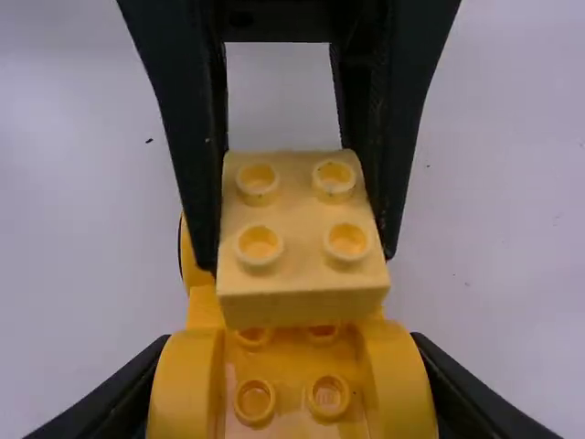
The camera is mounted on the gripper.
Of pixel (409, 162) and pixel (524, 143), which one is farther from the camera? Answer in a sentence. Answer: Pixel (524, 143) sits farther back.
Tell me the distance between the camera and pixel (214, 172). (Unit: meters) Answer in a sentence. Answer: It's 0.070 meters away.
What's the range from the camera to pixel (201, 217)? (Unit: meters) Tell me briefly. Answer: Close to 0.071 meters.
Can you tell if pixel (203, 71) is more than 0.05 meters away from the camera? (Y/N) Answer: Y
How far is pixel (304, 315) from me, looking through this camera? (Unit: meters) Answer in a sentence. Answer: Pixel (304, 315) sits about 0.075 meters away.
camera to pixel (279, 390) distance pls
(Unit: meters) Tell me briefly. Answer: 0.081 meters, roughly.
